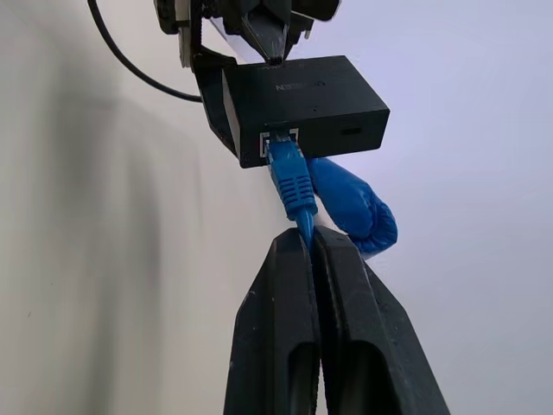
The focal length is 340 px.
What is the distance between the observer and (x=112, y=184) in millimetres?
237

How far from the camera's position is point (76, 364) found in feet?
0.536

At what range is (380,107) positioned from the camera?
13.9 centimetres

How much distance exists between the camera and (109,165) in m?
0.243

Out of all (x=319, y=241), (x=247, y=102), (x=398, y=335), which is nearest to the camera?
(x=398, y=335)

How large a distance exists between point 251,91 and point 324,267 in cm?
9.9

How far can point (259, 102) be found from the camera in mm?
143

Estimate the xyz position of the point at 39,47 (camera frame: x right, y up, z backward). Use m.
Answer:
(-0.164, 0.113, -0.237)

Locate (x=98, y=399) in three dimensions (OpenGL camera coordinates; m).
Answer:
(-0.085, -0.094, -0.166)

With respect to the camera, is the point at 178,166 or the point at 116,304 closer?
the point at 116,304

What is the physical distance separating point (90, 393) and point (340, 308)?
15.8cm

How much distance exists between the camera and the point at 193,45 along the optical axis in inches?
7.54

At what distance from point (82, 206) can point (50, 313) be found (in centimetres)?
6.8

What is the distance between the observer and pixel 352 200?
52.1cm

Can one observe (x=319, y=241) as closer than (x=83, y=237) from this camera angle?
Yes

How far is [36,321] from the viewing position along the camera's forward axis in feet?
0.512

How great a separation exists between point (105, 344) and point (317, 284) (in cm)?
15.2

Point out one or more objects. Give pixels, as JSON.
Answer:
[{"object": "thin bright-blue Ethernet cable", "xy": [292, 180]}]
